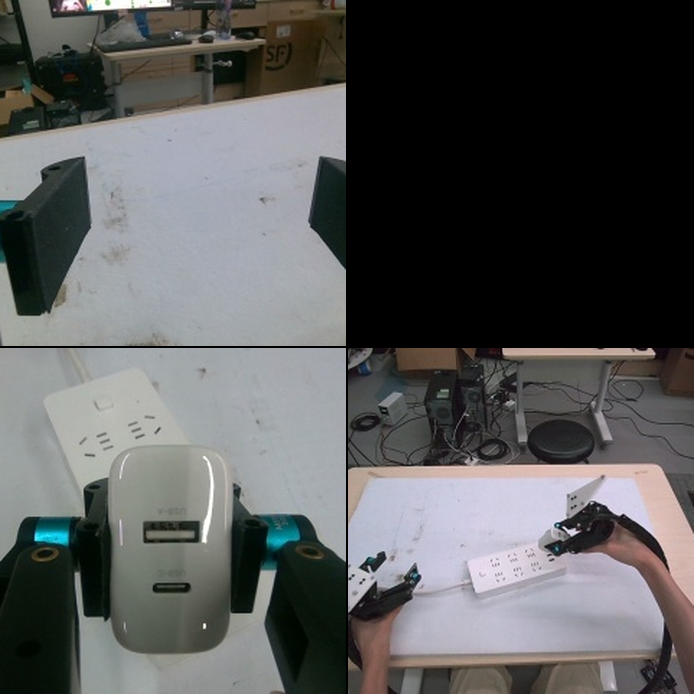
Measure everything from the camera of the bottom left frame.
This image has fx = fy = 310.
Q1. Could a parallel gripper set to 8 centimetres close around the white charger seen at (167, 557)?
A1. Yes.

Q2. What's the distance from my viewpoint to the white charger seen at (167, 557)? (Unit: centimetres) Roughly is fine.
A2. 9 centimetres.

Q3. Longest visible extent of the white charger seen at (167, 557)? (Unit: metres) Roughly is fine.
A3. 0.06 metres.

